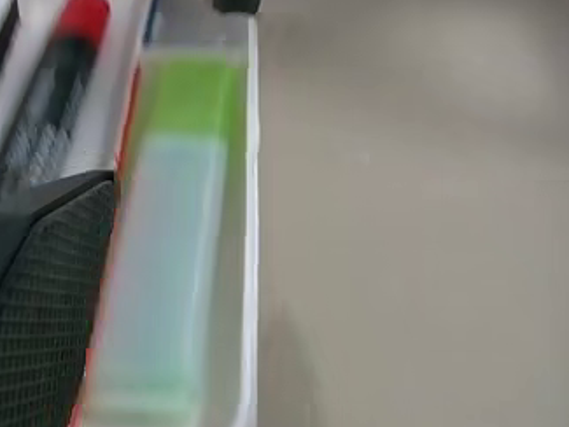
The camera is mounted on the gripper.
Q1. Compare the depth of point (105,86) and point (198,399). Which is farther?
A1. point (105,86)

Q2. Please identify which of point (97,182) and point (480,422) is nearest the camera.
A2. point (97,182)

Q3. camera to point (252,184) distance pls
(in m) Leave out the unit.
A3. 0.219

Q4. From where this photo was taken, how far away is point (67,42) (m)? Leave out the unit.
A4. 0.239

